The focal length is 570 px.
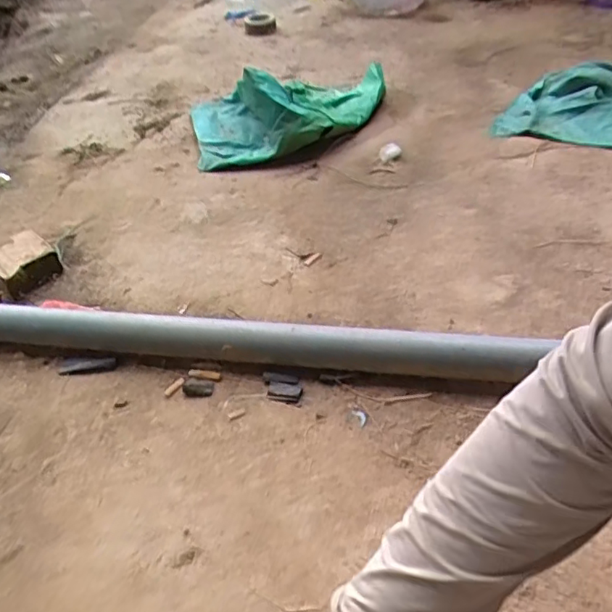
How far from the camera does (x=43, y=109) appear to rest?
5.728 feet

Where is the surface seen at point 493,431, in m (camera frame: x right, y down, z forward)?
(0.107, 0.072, 0.328)

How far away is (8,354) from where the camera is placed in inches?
36.48

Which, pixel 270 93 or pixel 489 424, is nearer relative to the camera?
pixel 489 424

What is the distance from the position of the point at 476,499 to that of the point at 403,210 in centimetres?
90.3

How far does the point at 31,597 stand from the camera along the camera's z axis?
642 mm

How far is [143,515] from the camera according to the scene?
0.710 meters

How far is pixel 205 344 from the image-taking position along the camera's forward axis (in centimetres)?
86.4

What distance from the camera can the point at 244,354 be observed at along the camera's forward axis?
853mm

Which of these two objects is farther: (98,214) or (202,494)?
(98,214)

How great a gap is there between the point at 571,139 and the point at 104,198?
1.073 meters

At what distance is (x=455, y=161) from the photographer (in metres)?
1.288

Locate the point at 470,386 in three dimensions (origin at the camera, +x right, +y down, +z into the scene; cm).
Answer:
(23.0, 11.3, 80.3)

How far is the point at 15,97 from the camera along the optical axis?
184.5cm

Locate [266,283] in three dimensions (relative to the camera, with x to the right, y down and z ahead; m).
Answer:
(-0.070, -0.041, 1.021)

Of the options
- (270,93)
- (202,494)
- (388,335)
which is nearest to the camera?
(202,494)

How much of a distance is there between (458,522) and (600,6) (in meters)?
1.949

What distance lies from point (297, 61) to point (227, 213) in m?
0.983

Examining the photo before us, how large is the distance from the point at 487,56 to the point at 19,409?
5.148 ft

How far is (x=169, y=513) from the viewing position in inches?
27.94

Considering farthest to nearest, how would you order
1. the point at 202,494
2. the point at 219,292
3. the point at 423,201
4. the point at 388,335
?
the point at 423,201
the point at 219,292
the point at 388,335
the point at 202,494

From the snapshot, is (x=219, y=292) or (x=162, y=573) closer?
(x=162, y=573)

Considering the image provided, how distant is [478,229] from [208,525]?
2.358 ft
